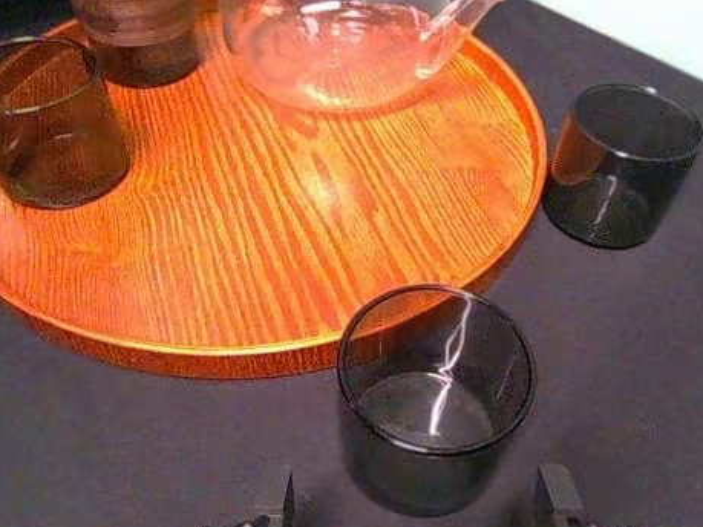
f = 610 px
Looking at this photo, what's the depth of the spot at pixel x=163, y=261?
29.9 centimetres.
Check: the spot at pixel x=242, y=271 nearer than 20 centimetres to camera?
No.
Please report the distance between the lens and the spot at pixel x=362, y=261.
29.7 centimetres.
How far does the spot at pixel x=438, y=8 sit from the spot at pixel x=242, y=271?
19.1 centimetres.
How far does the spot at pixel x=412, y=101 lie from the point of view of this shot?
39.2 centimetres.
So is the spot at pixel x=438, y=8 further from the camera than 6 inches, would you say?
Yes.
